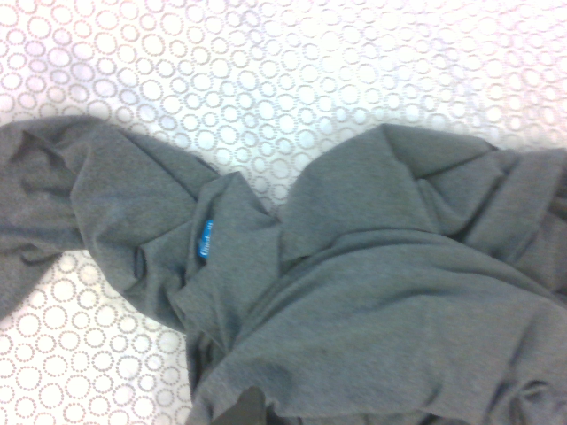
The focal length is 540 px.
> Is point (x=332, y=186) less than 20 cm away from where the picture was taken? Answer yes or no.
No
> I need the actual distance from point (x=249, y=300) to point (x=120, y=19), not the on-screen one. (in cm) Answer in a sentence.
In the real scene, point (x=249, y=300) and point (x=120, y=19) are separated by 25.5 cm, point to point.
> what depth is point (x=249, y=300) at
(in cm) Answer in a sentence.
Point (x=249, y=300) appears at a camera distance of 38.7 cm.
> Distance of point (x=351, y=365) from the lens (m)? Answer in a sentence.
In this image, the depth of point (x=351, y=365) is roughly 0.359 m.
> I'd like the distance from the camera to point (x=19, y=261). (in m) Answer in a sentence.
The estimated depth of point (x=19, y=261) from the camera is 0.392 m.
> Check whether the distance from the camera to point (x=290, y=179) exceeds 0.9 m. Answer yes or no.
No
